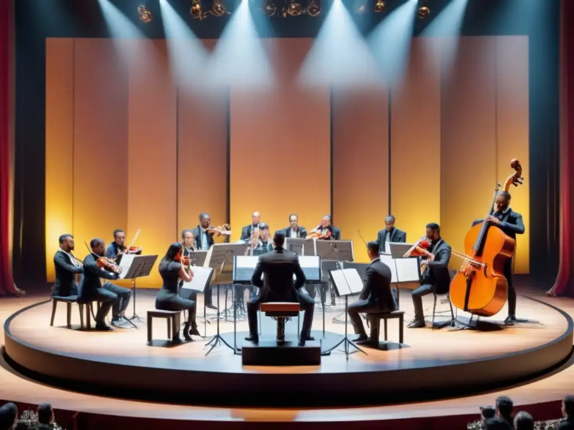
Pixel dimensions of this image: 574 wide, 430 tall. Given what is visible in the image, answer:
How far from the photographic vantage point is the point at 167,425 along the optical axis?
185 inches

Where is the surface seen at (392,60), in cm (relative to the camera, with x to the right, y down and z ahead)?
(175, -259, 1057)

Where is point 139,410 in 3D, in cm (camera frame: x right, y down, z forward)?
(-117, 155, 502)

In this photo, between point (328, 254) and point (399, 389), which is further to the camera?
point (328, 254)

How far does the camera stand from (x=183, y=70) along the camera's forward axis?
10.7 metres

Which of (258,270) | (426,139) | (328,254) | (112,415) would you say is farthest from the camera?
(426,139)

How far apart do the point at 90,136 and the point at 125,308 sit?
4060 mm

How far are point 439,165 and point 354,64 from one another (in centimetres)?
221

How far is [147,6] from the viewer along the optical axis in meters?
10.5

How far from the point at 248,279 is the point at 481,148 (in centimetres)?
605

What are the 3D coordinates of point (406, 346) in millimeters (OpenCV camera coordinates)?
(1172, 1287, 6207)

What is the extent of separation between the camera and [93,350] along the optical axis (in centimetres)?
600

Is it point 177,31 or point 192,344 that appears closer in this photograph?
point 192,344

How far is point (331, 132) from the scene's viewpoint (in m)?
10.7

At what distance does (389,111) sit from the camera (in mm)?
10648

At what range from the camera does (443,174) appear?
1093 cm

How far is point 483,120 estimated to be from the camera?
1080cm

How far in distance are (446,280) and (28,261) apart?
7354 mm

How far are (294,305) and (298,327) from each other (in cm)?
100

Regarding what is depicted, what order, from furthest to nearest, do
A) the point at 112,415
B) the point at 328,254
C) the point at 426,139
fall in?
the point at 426,139 > the point at 328,254 > the point at 112,415

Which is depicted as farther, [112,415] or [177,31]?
[177,31]

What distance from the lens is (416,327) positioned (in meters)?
7.17

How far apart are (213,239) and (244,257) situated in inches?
137
